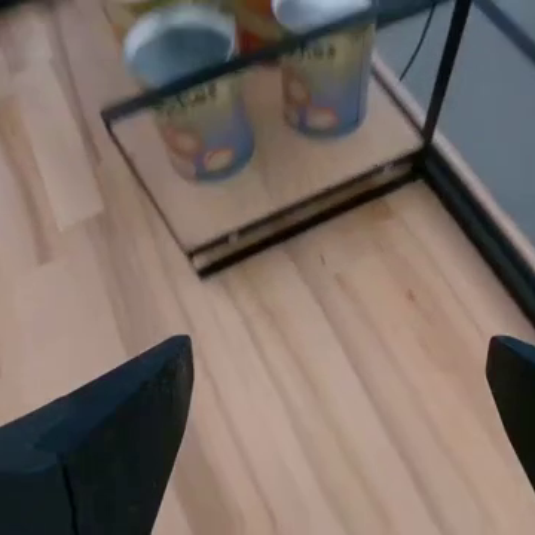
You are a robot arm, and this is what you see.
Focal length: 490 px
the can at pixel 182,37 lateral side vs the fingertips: Left
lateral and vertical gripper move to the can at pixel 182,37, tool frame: Left 8.5 cm; up 8.6 cm
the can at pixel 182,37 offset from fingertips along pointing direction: 23.7 cm
